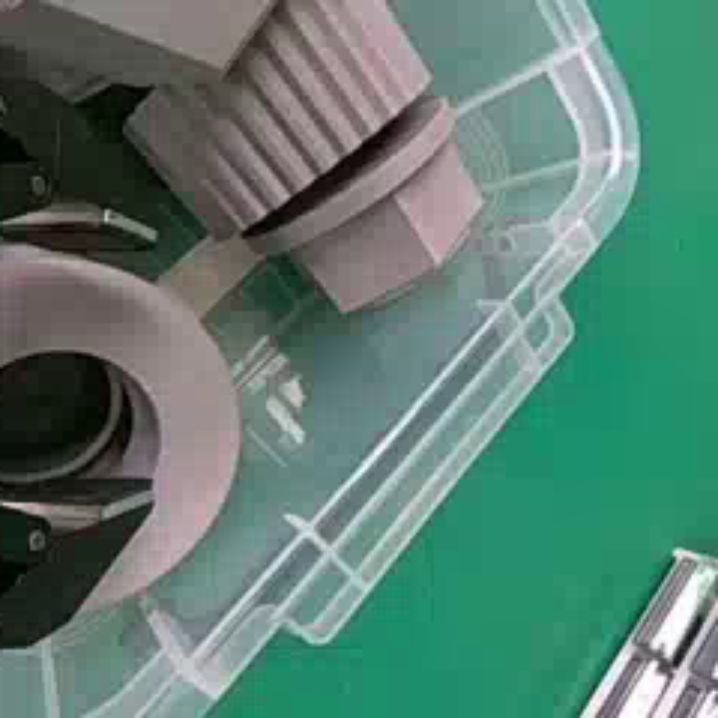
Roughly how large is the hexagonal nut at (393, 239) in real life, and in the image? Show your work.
Real size ≈ 7.3 cm
Edge pixels: (325, 288), (474, 183)
Size in the image = √((474 − 325)² + (288 − 183)²) = 182 px
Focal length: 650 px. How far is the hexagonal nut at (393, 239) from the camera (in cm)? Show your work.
Distance = focal length × real size / size in the image = 650 × 7.3 / 182 = 26.1 cm
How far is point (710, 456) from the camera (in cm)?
49.4
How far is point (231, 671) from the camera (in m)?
0.16
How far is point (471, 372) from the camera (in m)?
0.20
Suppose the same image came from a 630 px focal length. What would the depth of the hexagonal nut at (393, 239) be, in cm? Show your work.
Distance = focal length × real size / size in the image = 630 × 7.3 / 182 = 25.3 cm
